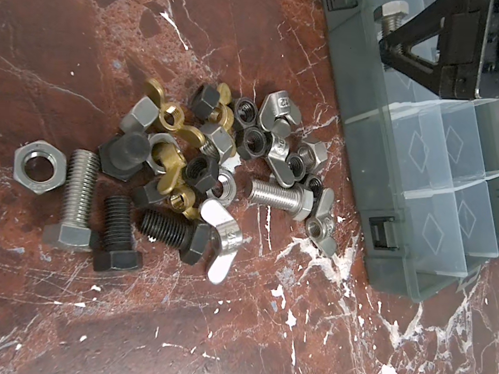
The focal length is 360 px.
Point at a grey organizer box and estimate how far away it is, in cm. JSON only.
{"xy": [438, 157], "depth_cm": 32.2}
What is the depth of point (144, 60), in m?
0.23
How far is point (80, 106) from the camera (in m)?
0.21
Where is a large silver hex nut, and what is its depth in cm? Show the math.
Location: (35, 151)
Edge pixels: (39, 140), (39, 193)
Size in pixels = 193 - 140 = 53 px
Physical size ~ 2.6 cm
Depth = focal length * physical size / size in pixels = 360 * 2.6 / 53 = 17.7 cm
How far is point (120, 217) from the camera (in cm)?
19.9
